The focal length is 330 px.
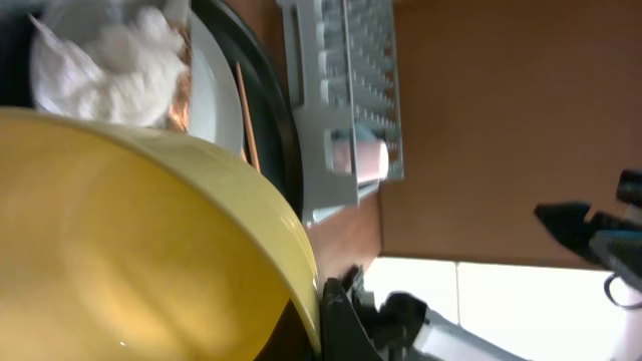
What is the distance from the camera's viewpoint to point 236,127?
336mm

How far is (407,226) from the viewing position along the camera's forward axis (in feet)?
3.46

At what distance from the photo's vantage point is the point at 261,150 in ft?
1.36

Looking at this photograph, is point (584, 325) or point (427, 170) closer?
point (427, 170)

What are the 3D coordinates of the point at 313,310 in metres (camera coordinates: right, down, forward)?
(-0.002, 0.029, 0.073)

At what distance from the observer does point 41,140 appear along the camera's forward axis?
0.09 meters

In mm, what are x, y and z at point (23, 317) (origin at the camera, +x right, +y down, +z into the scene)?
(-98, 45, 106)

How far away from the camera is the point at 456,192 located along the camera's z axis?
0.98m

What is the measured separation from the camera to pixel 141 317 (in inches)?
5.15

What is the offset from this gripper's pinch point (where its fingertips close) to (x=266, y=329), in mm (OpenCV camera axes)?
(-21, 25, 33)

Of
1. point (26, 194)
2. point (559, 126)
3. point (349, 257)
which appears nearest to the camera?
point (26, 194)

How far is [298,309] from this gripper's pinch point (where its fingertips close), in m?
0.03

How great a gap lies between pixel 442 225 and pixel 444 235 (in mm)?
32

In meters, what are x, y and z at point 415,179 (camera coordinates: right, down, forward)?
(0.295, -0.005, 1.029)

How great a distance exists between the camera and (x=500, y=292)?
1331 millimetres

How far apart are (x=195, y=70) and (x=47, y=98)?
0.14m

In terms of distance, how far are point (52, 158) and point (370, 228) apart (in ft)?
2.92

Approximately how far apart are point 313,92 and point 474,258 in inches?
30.67

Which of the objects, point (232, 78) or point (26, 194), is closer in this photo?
point (26, 194)

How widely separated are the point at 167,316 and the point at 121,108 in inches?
5.28

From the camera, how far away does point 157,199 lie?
0.391ft

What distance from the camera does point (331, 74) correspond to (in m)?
0.47

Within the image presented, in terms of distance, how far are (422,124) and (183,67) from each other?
889 millimetres

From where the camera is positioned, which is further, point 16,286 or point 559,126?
point 559,126

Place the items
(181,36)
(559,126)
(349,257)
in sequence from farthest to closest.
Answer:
(559,126)
(349,257)
(181,36)

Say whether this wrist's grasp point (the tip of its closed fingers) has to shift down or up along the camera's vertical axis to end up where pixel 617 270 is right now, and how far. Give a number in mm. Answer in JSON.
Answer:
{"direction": "down", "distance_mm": 63}

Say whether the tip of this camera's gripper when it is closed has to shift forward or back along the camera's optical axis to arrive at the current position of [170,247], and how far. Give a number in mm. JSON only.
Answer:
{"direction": "forward", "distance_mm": 34}
